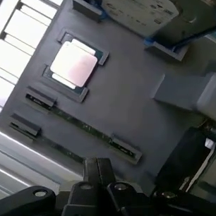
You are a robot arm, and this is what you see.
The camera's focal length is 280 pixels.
Q1. how far is it the ram at pixel (82, 124) to the spot at pixel (154, 89)
I need it in inches. Digits only.
A1. 3.6

Q2. Compare the spot at pixel (60, 22) with the spot at pixel (210, 213): which one is closer to the camera?
A2. spot at pixel (210, 213)

Q3. Estimate the distance from the camera to the ram at pixel (82, 124). I need it in inches. Digits only.
A3. 12.5

Q4. How far into the scene is the spot at pixel (61, 25), counting from the camera? I need it in inches. Digits only.
A4. 12.1

Q5. hey which is further back, the spot at pixel (0, 177) or the spot at pixel (198, 205)
A5. spot at pixel (0, 177)

Q6. How far is the spot at pixel (110, 75) from me, looking through this camera? I need it in inches. Digits only.
A6. 12.5

Q7. The spot at pixel (110, 75) from the spot at pixel (0, 177), distance? I need it in inches. Digits only.
A7. 7.1

